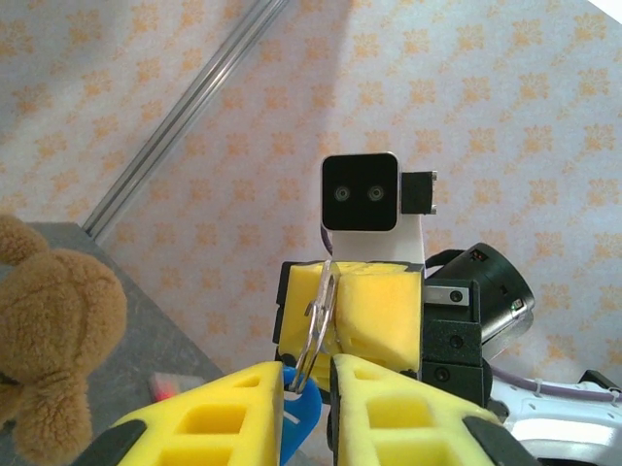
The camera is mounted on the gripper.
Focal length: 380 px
Does the blue plastic tag near 303,412 sit sideways between the brown plush dog near 63,305 and the image's right edge?
=> Yes
Would the brown plush dog near 63,305 be on the right or left hand side of a person facing the camera head-on?
=> Right
